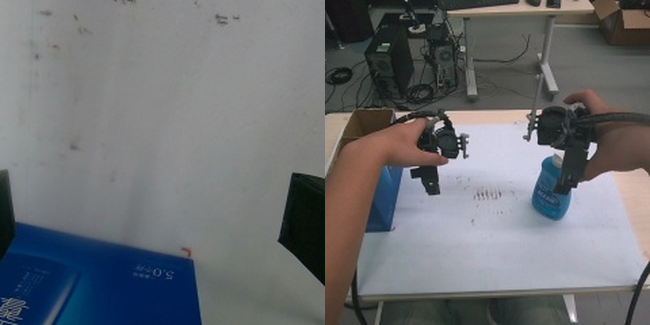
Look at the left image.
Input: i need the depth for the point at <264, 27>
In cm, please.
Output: The point at <264, 27> lies at roughly 21.2 centimetres from the camera.
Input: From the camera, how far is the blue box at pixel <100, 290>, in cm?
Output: The blue box at pixel <100, 290> sits 20.8 centimetres from the camera.
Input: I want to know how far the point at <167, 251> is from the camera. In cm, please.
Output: The camera is separated from the point at <167, 251> by 26.8 centimetres.
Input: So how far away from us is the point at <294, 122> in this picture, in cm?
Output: The depth of the point at <294, 122> is 23.3 centimetres.
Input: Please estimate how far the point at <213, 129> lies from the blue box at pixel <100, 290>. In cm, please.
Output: Between the point at <213, 129> and the blue box at pixel <100, 290>, the distance is 14.6 centimetres.
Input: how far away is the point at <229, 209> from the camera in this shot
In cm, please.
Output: The depth at the point at <229, 209> is 25.5 centimetres.
